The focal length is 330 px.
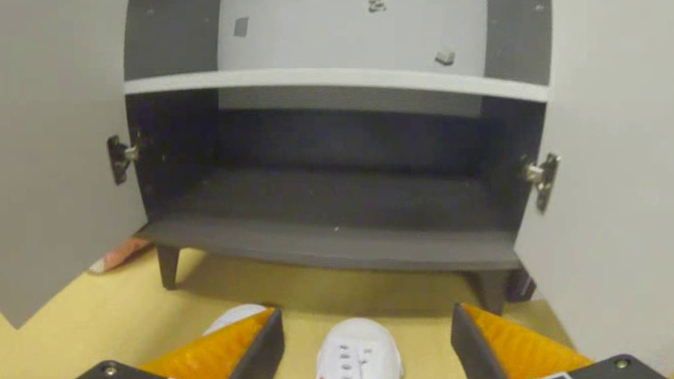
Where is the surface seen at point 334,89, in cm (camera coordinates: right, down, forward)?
(-0.6, -19.9, 54.2)

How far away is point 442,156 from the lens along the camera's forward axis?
563 millimetres

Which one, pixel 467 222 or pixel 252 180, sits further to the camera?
pixel 252 180

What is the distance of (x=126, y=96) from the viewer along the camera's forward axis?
32.2 centimetres

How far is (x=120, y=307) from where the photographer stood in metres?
0.37

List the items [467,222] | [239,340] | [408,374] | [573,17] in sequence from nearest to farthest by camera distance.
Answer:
[239,340], [573,17], [408,374], [467,222]

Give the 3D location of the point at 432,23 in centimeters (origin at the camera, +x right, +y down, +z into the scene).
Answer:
(16.6, -34.1, 49.0)

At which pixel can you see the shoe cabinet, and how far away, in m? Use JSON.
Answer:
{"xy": [332, 213], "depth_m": 0.417}

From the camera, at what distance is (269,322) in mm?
142

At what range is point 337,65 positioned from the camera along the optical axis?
547 millimetres

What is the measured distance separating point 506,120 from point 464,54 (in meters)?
0.21

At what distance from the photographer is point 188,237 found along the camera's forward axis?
0.35 metres

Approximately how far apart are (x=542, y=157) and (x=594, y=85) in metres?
0.11

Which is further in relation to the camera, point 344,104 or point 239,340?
point 344,104

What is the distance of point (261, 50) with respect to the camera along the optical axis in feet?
1.81

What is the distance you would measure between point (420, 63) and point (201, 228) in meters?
0.47

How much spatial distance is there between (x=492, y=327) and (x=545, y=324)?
12.84 inches

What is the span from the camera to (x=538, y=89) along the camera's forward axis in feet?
0.85
